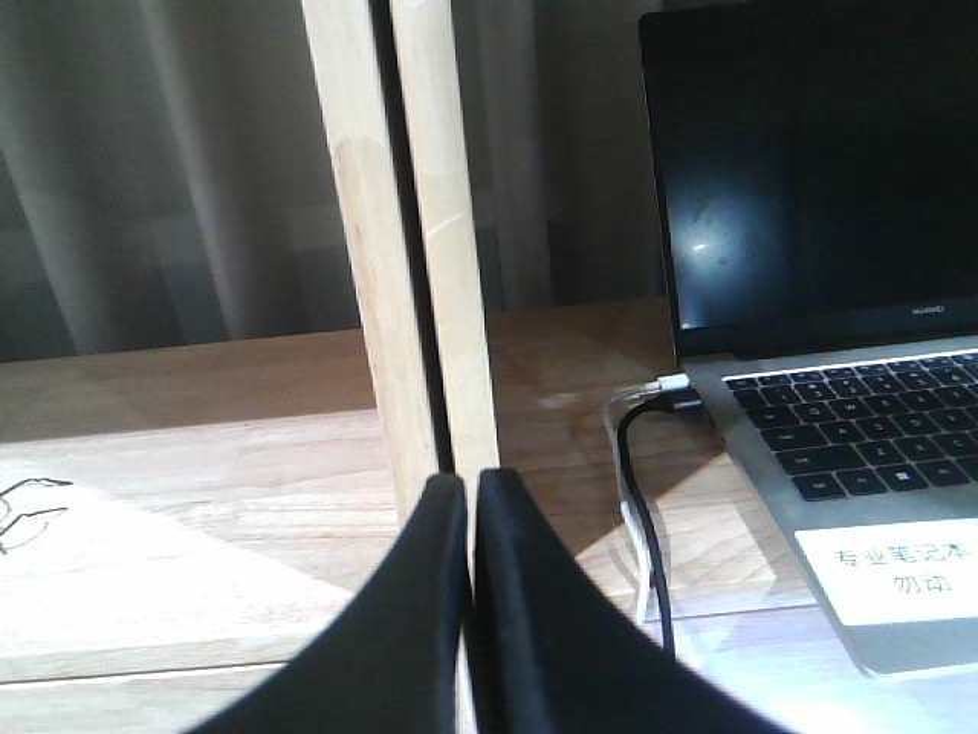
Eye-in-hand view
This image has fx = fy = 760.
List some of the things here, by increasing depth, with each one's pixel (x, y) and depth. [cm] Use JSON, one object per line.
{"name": "light wooden post", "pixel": [341, 42], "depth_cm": 19.4}
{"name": "light wooden post", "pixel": [424, 35], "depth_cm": 19.5}
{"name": "black cable", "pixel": [683, 399], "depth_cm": 43.2}
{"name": "white cable", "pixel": [631, 395], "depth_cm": 45.7}
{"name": "gray laptop", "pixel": [816, 162], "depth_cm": 46.6}
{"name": "gray curtain", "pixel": [557, 124], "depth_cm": 60.6}
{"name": "gray curtain", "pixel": [165, 178], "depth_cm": 62.8}

